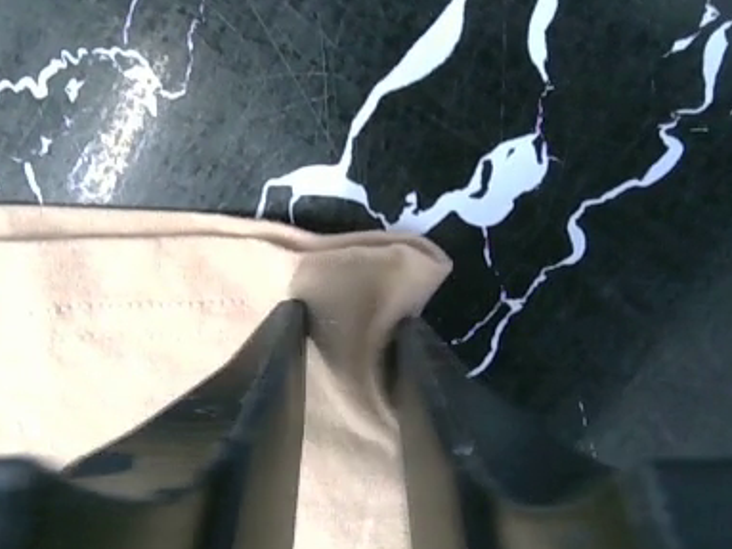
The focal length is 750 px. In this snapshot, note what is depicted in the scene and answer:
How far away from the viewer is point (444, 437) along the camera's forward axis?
0.286ft

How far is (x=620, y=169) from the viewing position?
13.9 centimetres

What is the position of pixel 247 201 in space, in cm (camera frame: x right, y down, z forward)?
(-2.4, -1.5, 15.1)

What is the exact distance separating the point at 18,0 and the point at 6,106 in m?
0.022

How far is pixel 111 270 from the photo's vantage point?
155 mm

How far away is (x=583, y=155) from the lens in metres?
0.139

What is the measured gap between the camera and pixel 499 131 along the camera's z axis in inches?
5.51

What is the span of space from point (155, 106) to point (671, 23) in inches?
3.90

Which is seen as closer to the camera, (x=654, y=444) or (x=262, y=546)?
(x=262, y=546)

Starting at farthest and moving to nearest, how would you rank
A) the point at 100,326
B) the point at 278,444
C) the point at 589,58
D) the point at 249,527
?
the point at 100,326 > the point at 589,58 > the point at 278,444 > the point at 249,527

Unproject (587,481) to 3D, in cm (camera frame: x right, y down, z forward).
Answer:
(2.1, 1.9, 7.1)

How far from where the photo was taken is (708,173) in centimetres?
13.6

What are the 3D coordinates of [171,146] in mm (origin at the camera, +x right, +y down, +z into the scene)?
(-40, -26, 151)

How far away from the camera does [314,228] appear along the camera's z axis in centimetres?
15.0

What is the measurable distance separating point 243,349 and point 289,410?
12 mm

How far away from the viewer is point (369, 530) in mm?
163

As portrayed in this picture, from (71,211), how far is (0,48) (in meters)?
0.037

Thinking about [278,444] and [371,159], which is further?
[371,159]

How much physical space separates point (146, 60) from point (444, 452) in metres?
0.104

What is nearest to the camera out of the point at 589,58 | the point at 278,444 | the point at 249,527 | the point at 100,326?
the point at 249,527

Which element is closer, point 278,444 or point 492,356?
point 278,444

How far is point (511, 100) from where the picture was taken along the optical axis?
0.138 metres

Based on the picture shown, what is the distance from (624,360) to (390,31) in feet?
0.255
